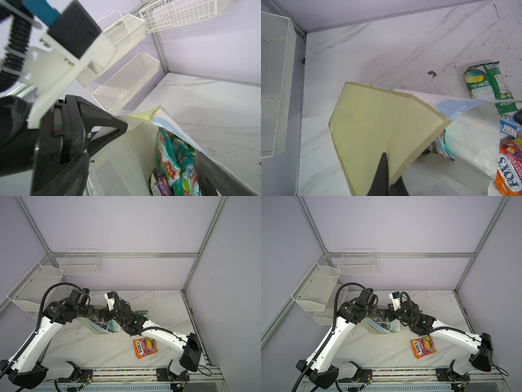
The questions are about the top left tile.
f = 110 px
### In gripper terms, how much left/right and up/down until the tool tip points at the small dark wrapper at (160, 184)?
The offset is 4.5 centimeters to the right and 18.0 centimeters down.

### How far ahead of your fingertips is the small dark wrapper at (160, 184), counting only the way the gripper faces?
I'd say 6.8 centimeters.

